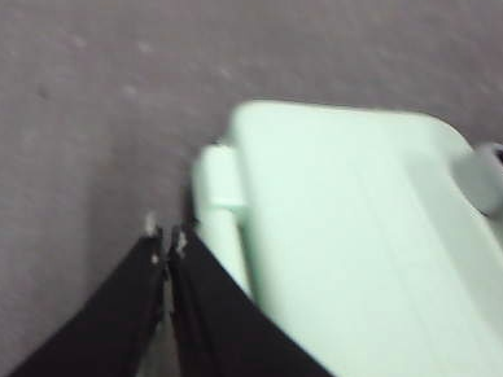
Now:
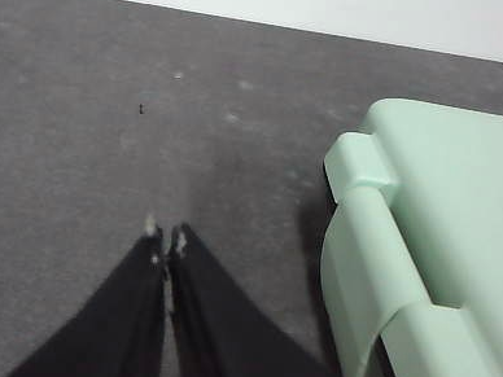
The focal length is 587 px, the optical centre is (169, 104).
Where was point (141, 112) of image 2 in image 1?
[43, 95]
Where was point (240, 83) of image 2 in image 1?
[139, 45]
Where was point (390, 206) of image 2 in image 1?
[240, 224]
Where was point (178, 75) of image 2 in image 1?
[79, 43]
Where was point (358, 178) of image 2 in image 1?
[213, 199]
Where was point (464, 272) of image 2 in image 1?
[278, 303]
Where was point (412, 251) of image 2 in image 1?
[250, 272]
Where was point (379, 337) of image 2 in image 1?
hidden
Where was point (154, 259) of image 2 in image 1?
on the gripper
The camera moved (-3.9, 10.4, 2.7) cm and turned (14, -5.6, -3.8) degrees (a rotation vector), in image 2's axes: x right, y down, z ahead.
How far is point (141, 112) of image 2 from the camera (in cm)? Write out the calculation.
Match in image 1: (43, 95)
Lens distortion: small
Without the rotation = (43, 95) rotated by (-14, 5.6, 3.8) degrees = (96, 233)
Parallax in y = 233 − 112 = 121 px
Pixels from centre = 233 − 104 = 129 px
Depth = (focal length × move down − pixels from centre × move ahead) ÷ parallax = (587 × 10.4 − 129 × 2.7) ÷ 121 = (6104.8 − 348.3) ÷ 121 = 5756.5 ÷ 121 = 47.6 cm
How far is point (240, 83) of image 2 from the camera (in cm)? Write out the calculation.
Match in image 1: (139, 45)
Lens distortion: small
Without the rotation = (139, 45) rotated by (-14, 5.6, 3.8) degrees = (196, 189)
Parallax in y = 189 − 83 = 106 px
Pixels from centre = 189 − 104 = 85 px
Depth = (focal length × move down − pixels from centre × move ahead) ÷ parallax = (587 × 10.4 − 85 × 2.7) ÷ 106 = (6104.8 − 229.5) ÷ 106 = 5875.3 ÷ 106 = 55.4 cm
